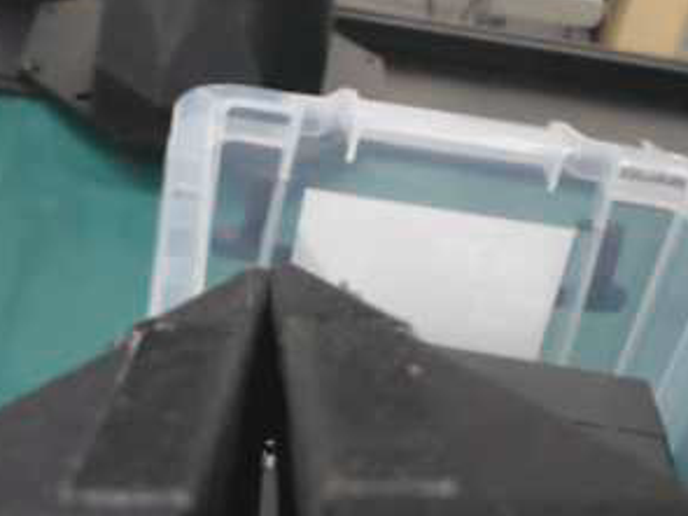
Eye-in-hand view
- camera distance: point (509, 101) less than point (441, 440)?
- no
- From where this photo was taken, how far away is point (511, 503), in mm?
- 90mm
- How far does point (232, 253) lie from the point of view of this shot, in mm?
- 528mm
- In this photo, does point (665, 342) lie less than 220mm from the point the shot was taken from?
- no
